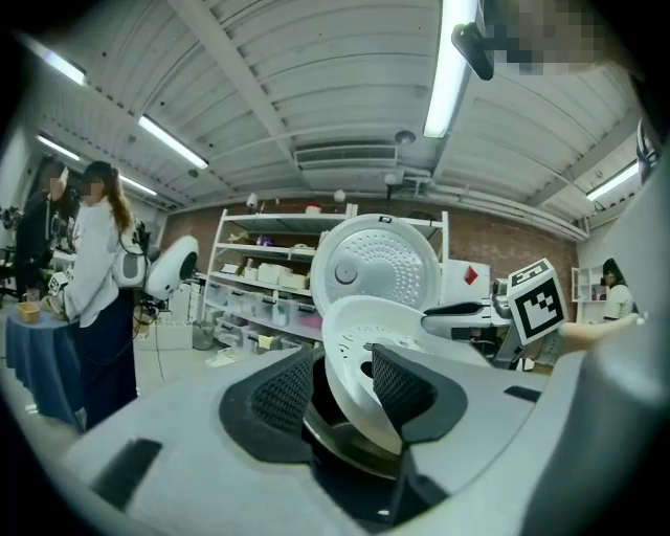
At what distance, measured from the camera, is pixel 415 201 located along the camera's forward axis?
6.915ft

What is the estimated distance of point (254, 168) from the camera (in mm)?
2226

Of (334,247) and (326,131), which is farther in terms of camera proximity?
(326,131)

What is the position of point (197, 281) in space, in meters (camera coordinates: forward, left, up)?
(2.197, 2.482, -0.231)

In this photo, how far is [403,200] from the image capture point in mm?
2140

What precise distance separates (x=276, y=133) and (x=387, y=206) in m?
1.722

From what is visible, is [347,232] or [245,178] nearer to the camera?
[347,232]

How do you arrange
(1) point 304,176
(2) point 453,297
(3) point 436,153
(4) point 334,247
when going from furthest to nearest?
(1) point 304,176 → (3) point 436,153 → (2) point 453,297 → (4) point 334,247

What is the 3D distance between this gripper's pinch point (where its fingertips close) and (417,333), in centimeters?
16.4

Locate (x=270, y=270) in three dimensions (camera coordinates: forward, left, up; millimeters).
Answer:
(1645, 761, -31)

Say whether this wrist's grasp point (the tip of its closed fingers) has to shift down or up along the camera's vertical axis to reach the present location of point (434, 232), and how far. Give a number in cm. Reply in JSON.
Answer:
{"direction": "up", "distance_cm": 43.4}

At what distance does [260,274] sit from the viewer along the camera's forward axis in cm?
172.2

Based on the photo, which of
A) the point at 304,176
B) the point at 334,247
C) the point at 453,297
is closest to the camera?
the point at 334,247

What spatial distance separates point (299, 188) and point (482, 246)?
2.908 meters

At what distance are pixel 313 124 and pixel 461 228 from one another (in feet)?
7.737

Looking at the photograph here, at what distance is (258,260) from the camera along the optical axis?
2.235 meters

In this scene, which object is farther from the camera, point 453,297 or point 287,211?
point 287,211

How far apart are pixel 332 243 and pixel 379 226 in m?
0.105

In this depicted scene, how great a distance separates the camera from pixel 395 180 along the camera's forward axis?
5.302ft

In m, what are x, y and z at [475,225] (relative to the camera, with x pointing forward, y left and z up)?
(1.878, -1.998, 0.625)

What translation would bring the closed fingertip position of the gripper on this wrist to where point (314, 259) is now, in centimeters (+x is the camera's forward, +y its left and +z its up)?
(18.1, 5.6, 7.0)

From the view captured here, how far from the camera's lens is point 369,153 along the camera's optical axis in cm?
154.2

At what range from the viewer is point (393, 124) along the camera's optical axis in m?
1.157

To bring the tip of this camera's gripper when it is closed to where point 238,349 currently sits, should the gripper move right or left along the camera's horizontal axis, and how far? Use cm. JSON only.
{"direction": "left", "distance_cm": 119.6}

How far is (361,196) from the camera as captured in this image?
2.143m

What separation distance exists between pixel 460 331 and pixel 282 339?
166.1 centimetres

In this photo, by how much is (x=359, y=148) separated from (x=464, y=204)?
1.586 metres
